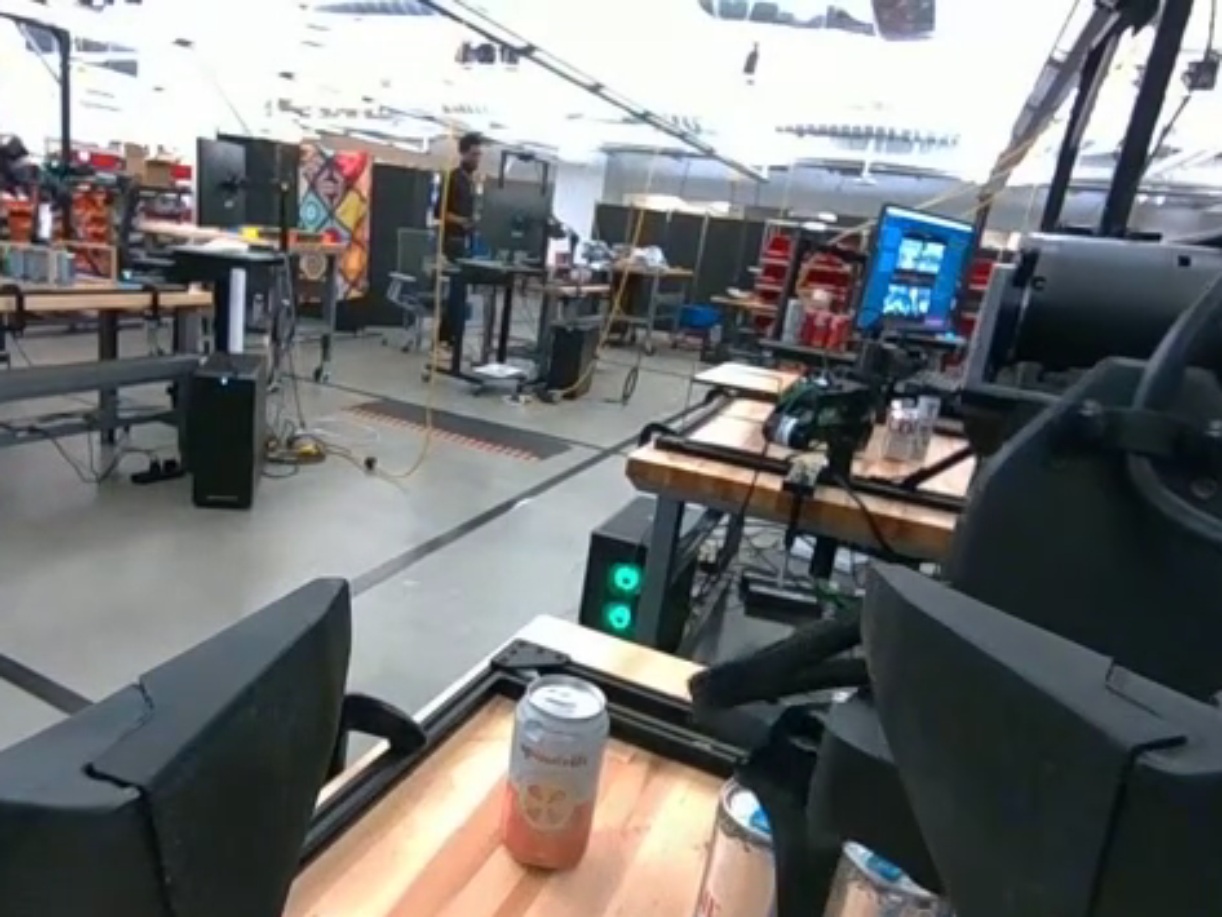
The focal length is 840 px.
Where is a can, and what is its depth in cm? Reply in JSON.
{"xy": [561, 721], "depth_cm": 55.9}
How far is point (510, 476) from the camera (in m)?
4.617
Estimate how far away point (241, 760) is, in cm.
7.4
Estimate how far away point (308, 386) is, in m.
5.984
